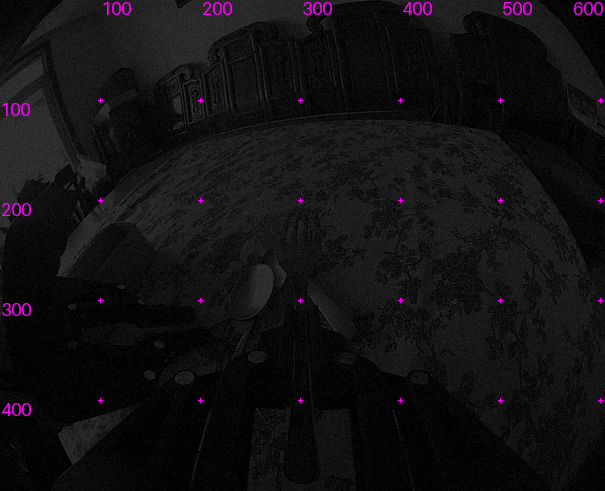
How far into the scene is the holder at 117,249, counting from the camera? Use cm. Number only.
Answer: 21.5
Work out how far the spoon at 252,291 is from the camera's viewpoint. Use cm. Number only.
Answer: 18.6
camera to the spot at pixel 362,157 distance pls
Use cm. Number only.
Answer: 33.3
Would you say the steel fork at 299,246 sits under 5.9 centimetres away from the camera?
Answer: no
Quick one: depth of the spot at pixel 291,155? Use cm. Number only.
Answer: 39.6
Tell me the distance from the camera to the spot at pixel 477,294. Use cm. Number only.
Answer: 14.2
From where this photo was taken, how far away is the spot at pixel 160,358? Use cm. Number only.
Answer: 12.0
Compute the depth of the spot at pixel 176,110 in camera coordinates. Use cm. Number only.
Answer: 136.8
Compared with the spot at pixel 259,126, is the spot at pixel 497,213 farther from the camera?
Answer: no
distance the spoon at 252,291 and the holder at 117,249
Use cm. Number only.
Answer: 18.4
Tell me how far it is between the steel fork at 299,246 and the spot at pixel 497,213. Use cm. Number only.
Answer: 23.1
